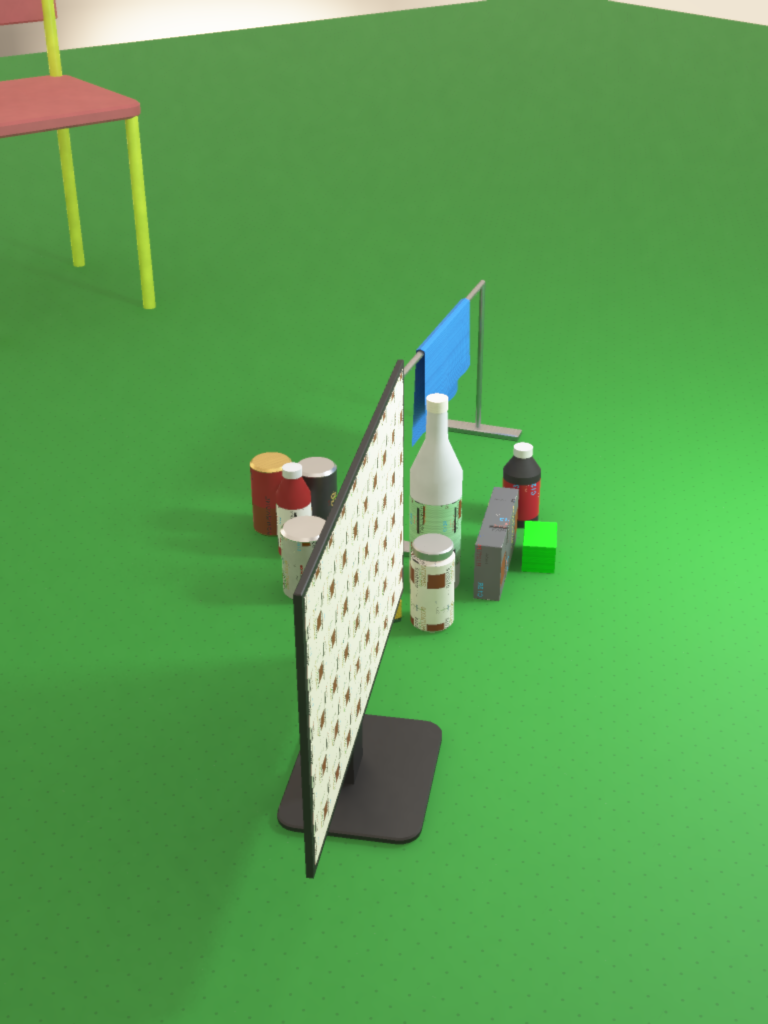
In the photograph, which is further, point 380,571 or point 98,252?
point 98,252

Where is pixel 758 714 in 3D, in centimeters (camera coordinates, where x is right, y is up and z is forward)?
(48.4, -26.2, 169.3)

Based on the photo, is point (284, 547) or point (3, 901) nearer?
point (3, 901)

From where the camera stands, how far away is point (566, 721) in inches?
66.24

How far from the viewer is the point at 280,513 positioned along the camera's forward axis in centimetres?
200.7

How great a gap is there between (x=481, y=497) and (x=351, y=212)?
1708 mm

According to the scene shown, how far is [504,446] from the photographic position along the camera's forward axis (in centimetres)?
238.1

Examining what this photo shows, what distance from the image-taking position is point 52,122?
270.0 centimetres

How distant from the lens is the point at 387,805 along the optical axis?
1.531m

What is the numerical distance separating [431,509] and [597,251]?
170.1 cm

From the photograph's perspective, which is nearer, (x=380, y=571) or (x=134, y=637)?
(x=380, y=571)

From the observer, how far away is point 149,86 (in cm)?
524.9

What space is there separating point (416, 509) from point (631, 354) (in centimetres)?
104.2

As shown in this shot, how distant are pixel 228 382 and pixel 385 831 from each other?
1.346 metres

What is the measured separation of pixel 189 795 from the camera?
156.3 cm

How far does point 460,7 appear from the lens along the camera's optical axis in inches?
277.95

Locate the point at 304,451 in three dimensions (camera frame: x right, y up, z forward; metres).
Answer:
(-0.144, 0.109, 2.368)

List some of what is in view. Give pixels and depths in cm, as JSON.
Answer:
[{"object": "block", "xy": [539, 547], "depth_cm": 197.7}, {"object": "box", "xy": [495, 544], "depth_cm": 189.2}]
